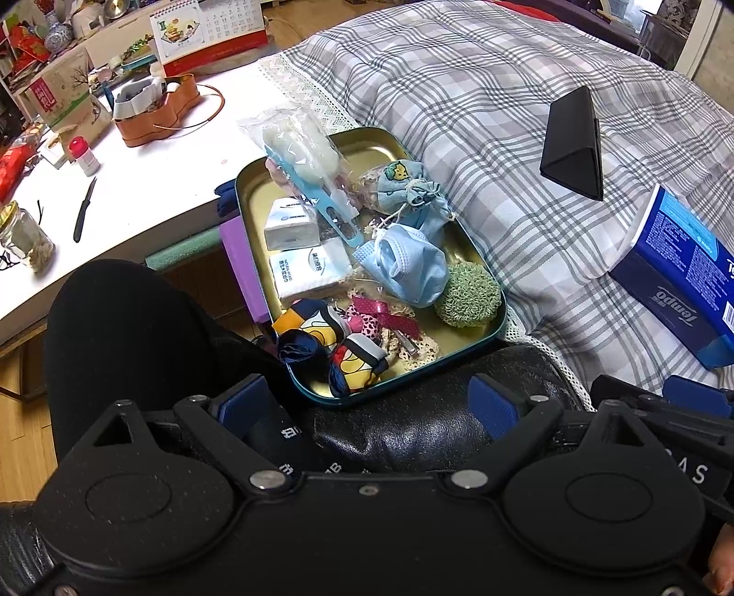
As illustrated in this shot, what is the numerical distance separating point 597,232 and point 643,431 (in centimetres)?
26.7

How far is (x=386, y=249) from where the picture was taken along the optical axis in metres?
0.263

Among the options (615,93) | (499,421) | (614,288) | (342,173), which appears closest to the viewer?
(499,421)

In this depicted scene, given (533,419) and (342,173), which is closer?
(533,419)

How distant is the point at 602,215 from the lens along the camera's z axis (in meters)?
0.276

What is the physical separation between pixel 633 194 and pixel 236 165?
50.9 cm

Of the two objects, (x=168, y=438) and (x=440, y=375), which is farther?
(x=440, y=375)

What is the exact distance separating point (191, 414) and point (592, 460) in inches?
4.00

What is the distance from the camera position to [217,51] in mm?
549

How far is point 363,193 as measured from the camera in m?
0.333

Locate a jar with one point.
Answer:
(25, 239)

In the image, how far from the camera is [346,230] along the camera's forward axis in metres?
0.320

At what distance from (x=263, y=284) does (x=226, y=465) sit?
27.2cm

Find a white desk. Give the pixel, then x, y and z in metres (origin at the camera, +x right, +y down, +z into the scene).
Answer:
(152, 174), at (-0.347, -0.198, 0.437)

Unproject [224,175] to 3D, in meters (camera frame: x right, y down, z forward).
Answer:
(-0.204, -0.173, 0.426)

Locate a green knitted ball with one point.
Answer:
(467,298)

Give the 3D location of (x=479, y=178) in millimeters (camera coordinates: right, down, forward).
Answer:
(108, -121, 316)

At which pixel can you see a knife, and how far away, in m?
(83, 208), 0.408 m

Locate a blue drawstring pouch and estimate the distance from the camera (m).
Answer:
(408, 188), 0.288 m

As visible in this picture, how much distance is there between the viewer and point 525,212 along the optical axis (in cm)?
28.9

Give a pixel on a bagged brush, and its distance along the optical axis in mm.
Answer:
(302,151), 295 mm

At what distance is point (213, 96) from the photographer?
0.538 meters

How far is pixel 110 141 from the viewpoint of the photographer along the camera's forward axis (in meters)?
0.499
